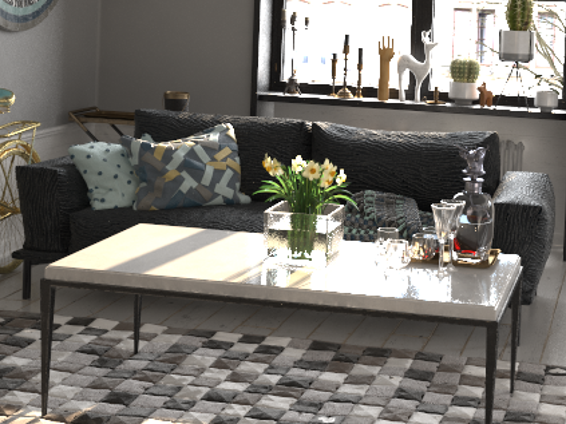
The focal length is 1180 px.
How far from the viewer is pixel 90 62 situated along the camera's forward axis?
6.89 metres

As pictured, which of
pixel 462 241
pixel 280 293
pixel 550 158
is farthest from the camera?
pixel 550 158

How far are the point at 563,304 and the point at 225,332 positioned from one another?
1.62 metres

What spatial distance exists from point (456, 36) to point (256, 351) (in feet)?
109

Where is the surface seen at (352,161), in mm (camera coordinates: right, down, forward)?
(316, -230, 5427)

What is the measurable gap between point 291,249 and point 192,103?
304 centimetres

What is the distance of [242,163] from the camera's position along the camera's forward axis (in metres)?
5.59

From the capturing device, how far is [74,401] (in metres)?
4.17

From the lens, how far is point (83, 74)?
6834 mm

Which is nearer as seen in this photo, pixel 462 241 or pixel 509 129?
pixel 462 241

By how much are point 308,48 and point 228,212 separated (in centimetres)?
3361

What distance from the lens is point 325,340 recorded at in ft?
16.1

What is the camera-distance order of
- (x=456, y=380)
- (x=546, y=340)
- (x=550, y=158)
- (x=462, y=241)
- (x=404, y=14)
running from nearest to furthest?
(x=462, y=241) → (x=456, y=380) → (x=546, y=340) → (x=550, y=158) → (x=404, y=14)

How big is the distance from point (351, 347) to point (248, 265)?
948 millimetres

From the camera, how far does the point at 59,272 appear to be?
154 inches

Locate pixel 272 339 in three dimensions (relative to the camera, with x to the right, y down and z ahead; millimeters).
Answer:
(-35, 495, 4834)

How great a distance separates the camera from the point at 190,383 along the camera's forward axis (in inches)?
171

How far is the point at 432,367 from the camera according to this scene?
4530mm

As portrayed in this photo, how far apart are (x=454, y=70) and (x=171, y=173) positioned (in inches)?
73.8

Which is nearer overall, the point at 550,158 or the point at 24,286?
the point at 24,286

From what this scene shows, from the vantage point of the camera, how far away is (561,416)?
4.03 metres

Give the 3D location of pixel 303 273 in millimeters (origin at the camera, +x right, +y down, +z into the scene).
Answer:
(68, 193, 3870)

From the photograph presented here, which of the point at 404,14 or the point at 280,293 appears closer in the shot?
the point at 280,293
